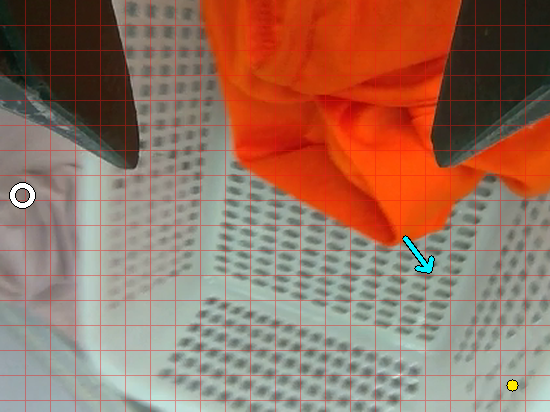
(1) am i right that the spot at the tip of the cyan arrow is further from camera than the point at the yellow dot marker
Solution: yes
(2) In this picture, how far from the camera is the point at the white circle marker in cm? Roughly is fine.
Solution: 37
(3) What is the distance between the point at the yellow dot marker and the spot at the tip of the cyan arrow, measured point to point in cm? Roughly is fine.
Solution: 10
